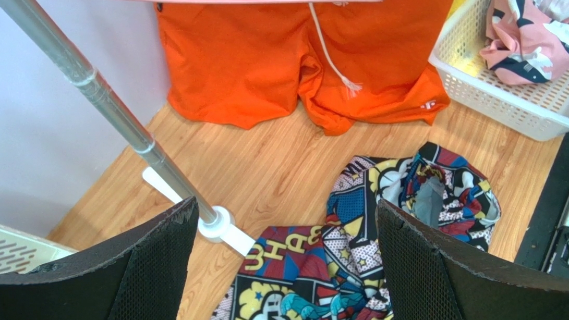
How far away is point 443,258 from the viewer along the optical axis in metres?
0.083

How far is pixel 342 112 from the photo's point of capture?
0.617 metres

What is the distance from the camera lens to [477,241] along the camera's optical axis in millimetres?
469

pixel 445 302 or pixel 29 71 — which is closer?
pixel 445 302

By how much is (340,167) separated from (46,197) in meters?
0.534

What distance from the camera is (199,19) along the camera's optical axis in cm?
60.0

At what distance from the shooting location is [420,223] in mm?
113

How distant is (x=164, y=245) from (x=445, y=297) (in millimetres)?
81

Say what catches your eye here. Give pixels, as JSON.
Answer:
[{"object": "hanger", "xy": [263, 0]}]

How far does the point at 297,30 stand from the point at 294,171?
24.3 centimetres

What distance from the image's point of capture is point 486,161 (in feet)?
1.793

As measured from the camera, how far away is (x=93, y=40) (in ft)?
1.849

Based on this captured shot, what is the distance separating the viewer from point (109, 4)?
1.830ft

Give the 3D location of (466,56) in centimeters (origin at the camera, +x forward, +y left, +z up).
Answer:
(64.4, -34.9, 20.0)

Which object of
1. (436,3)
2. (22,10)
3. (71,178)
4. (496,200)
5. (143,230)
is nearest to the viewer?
(143,230)

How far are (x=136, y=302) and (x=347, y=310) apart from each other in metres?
0.432

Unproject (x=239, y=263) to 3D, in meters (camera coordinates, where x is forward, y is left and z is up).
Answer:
(0.545, 0.073, -0.168)

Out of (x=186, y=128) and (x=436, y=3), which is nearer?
(x=436, y=3)
